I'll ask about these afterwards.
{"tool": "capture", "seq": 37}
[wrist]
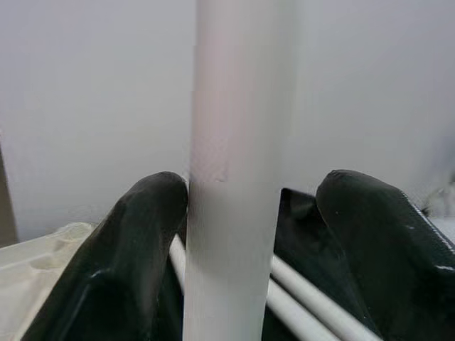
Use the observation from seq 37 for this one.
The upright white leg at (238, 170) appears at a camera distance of 3.5 in.
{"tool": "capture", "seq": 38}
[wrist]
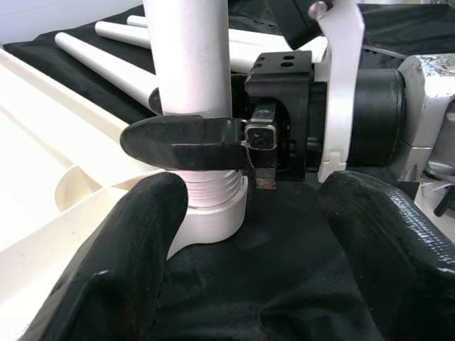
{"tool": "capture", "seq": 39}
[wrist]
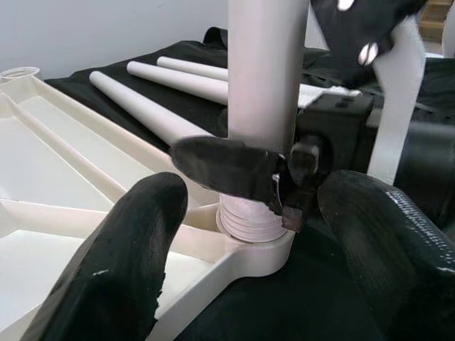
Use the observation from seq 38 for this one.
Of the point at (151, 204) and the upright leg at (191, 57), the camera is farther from the upright leg at (191, 57).
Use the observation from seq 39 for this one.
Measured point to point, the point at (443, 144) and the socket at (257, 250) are 3.8 in apart.
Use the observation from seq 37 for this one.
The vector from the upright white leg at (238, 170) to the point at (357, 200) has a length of 1.4 in.
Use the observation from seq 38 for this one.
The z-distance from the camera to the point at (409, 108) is 4.5 in.
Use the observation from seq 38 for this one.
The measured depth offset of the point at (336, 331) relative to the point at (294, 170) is 0.9 in.
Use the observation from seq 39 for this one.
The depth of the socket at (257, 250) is 6.0 in.
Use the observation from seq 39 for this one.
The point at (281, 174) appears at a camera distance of 4.4 in.
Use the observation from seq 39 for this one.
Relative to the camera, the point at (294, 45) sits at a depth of 4.4 in.
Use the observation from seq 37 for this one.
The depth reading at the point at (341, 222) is 3.3 in.
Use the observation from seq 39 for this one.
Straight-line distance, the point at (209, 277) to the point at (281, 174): 2.6 in.
